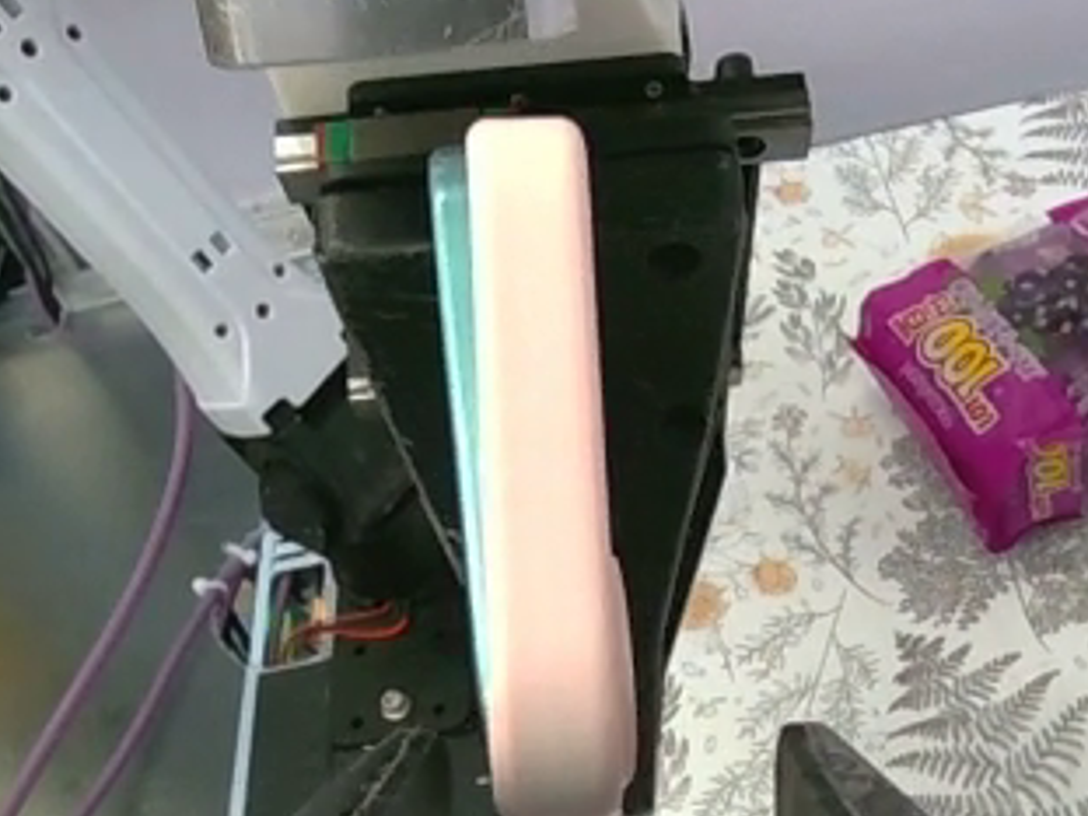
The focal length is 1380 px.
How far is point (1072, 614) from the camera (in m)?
0.588
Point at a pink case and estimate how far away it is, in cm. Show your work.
Location: (561, 684)
Edges: (485, 487), (607, 478)
Size in the image = sqrt((607 - 485)**2 + (487 - 478)**2) = 122 px
Physical size ~ 1.1 cm
Distance from the camera = focal length * physical size / size in the image = 1380 * 1.1 / 122 = 12.4 cm
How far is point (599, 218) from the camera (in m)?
0.194
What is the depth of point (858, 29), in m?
0.798
